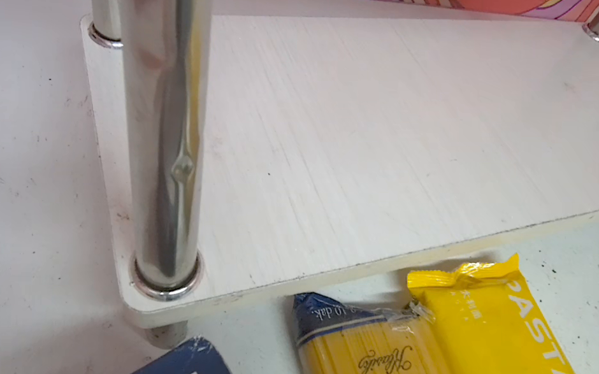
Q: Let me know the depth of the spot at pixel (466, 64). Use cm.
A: about 36.6 centimetres
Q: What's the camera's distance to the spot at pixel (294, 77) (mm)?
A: about 294 millimetres
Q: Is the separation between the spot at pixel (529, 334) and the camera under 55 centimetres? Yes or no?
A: yes
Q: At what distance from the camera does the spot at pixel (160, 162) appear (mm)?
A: about 130 millimetres
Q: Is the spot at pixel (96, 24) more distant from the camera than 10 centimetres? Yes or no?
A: yes
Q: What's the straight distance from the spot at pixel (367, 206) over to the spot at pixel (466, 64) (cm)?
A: about 18.9 centimetres
